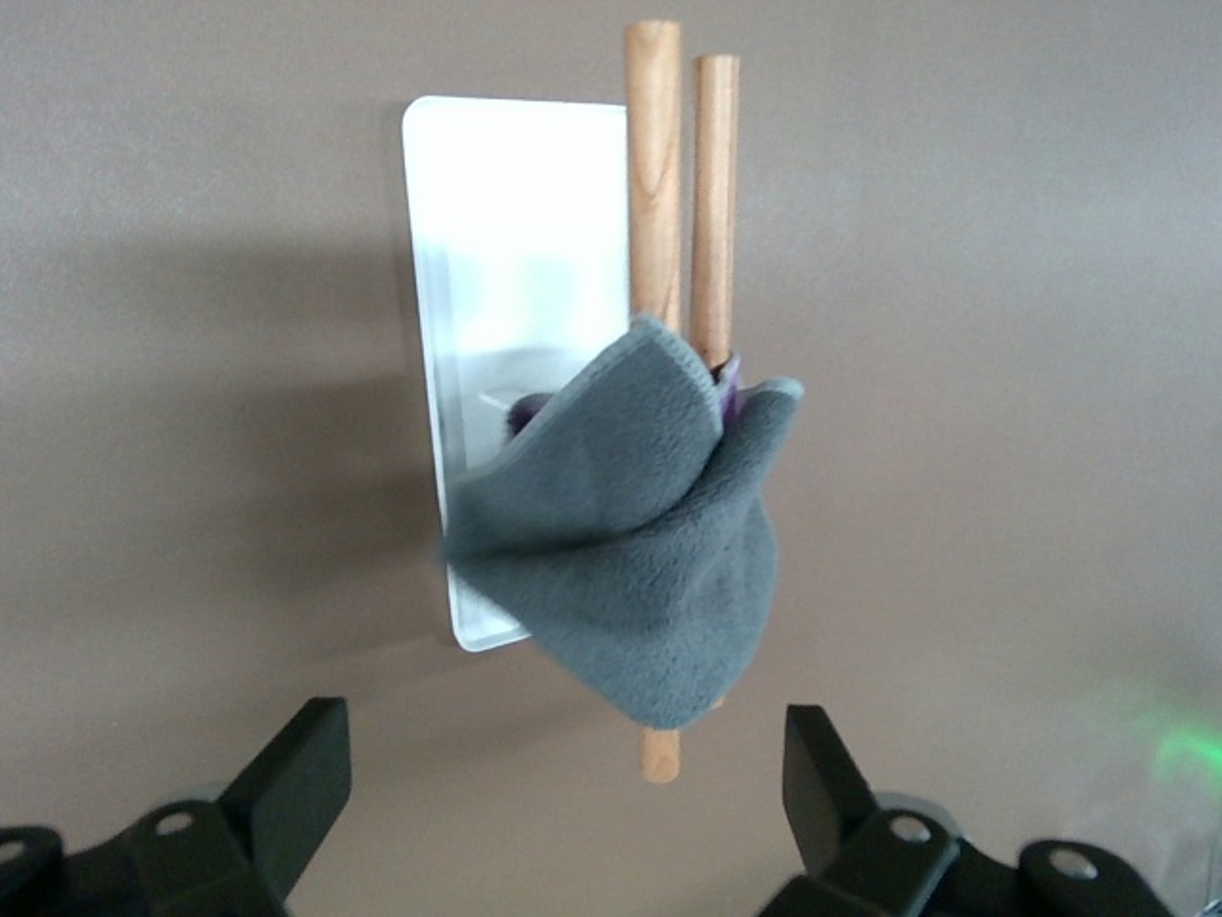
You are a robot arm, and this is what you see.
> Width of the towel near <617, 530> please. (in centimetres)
Somewhere near 11.9 cm.
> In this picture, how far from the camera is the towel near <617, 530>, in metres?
Estimated at 0.228 m.
